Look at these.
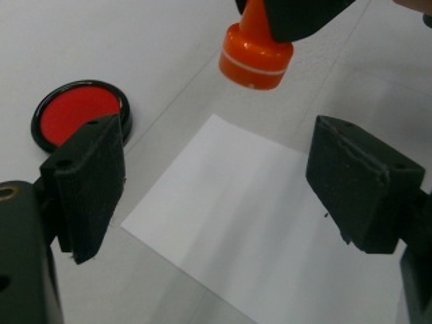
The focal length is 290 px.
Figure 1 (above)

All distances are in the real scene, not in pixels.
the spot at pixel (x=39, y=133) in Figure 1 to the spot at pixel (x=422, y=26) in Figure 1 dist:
34.5 centimeters
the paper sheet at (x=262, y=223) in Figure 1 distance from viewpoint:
17.6 centimeters
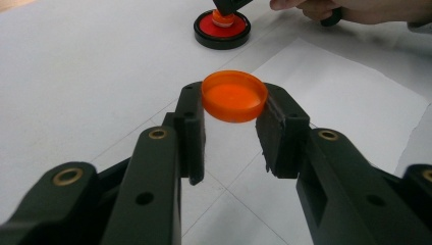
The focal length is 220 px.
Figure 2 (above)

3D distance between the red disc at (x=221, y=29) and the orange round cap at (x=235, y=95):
17.9 centimeters
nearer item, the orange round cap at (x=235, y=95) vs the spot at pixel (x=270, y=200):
The orange round cap at (x=235, y=95)
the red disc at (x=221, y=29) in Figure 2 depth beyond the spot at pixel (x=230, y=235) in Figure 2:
11.7 centimeters
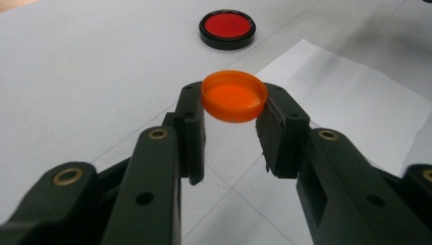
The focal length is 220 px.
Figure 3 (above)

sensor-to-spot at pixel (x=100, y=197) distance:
6.6 centimeters
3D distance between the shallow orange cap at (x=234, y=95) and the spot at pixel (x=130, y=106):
13.2 centimeters
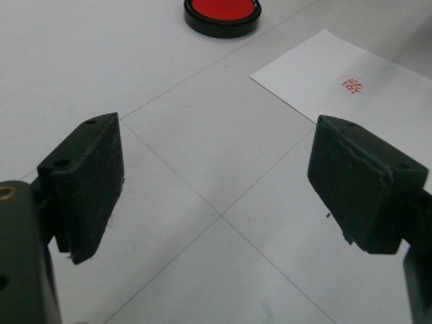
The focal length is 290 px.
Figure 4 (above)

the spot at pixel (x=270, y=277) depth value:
14.5 centimeters
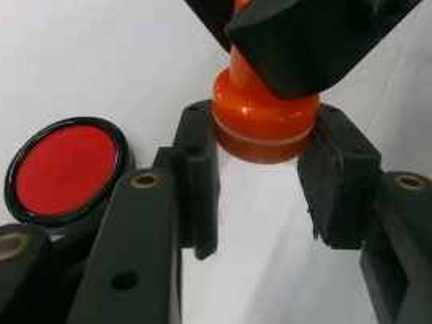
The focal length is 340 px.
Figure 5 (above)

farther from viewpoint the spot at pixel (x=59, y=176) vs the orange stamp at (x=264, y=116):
The spot at pixel (x=59, y=176)
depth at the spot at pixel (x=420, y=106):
18.6 centimeters
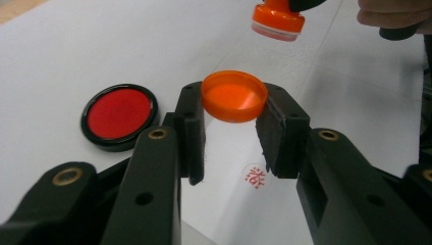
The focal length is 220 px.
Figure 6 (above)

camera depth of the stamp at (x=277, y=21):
10.5 centimeters
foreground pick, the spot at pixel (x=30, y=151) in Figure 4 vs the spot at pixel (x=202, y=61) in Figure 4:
The spot at pixel (x=30, y=151) in Figure 4
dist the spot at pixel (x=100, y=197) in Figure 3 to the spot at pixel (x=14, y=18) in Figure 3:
36.3 centimeters
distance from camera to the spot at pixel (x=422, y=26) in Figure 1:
28.7 centimeters
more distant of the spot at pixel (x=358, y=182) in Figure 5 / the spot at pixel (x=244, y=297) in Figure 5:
The spot at pixel (x=244, y=297) in Figure 5
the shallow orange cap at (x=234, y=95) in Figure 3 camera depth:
11.0 centimeters
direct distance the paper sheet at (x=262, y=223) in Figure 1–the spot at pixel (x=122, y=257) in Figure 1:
8.4 centimeters
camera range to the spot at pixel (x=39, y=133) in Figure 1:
19.0 centimeters
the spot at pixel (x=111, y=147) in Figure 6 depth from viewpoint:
18.3 centimeters
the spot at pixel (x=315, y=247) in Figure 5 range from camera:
15.5 centimeters
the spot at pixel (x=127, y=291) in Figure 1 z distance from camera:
15.3 centimeters
